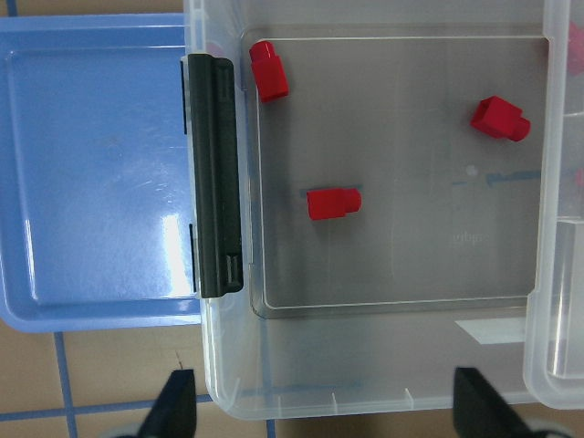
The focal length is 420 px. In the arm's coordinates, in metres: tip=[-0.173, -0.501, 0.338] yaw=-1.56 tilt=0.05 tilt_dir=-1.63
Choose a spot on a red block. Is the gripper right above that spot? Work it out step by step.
Red block: pixel (270, 79)
Where the gripper would land: (291, 238)
Error right in the picture ~ -0.020 m
Error up in the picture ~ 0.173 m
Picture right, in the arm's axes = (cos(yaw), sin(yaw)) = (cos(-1.56), sin(-1.56)) = (0.011, -1.000)
Picture up, in the arm's axes = (-sin(yaw), cos(yaw)) = (1.000, 0.011)
Move = error right * picture right + error up * picture up = -0.020 * (0.011, -1.000) + 0.173 * (1.000, 0.011) = (0.173, 0.022) m
Goal = tip + move = (-0.173, -0.501) + (0.173, 0.022) = (0.000, -0.479) m
Length of the move = sqrt(0.173**2 + 0.022**2) = 0.174 m
Lined up (within 0.02 m)? 0.174 >= 0.02, so no
